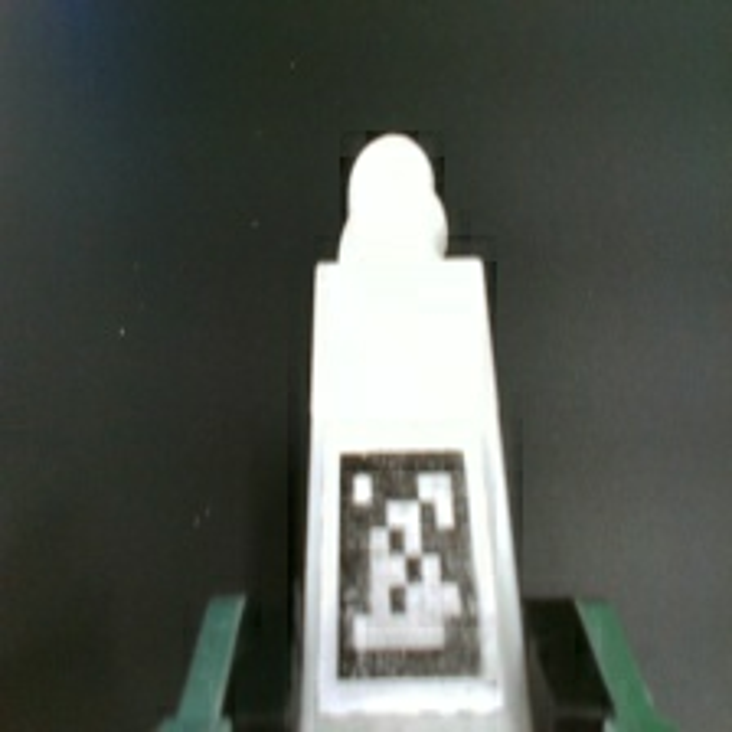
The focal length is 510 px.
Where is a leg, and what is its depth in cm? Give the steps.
Pixel: (406, 377)
Opposite edges: (312, 432), (498, 432)
Apparent span = 498 - 312 = 186 px
Real span: about 2.5 cm
Depth = focal length * real span / apparent span = 510 * 2.5 / 186 = 6.9 cm
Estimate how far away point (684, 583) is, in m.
0.10
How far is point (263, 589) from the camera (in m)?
0.11
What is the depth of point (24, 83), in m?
0.16
